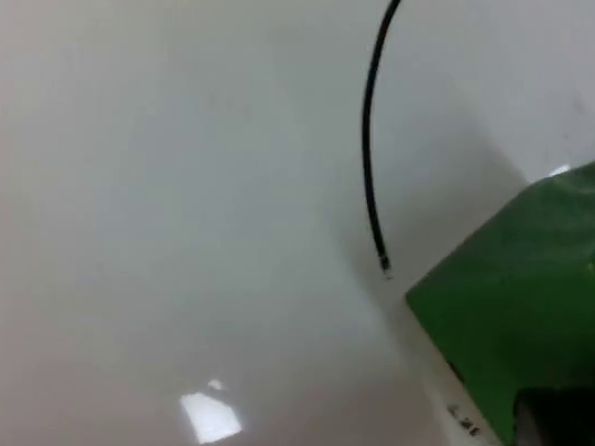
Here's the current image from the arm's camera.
the surface at (114, 381) camera depth: 123 mm.
measured depth of the surface at (333, 408): 139 mm.
Euclidean distance the surface at (237, 52) to the surface at (114, 381): 73 mm.
the surface at (201, 301) distance from viewpoint: 133 mm.
the surface at (237, 52) camera depth: 148 mm.
lens-to-surface at (96, 303) distance: 125 mm.
lens-to-surface at (280, 328) distance: 138 mm.
dist the surface at (280, 328) to the surface at (333, 408): 20 mm.
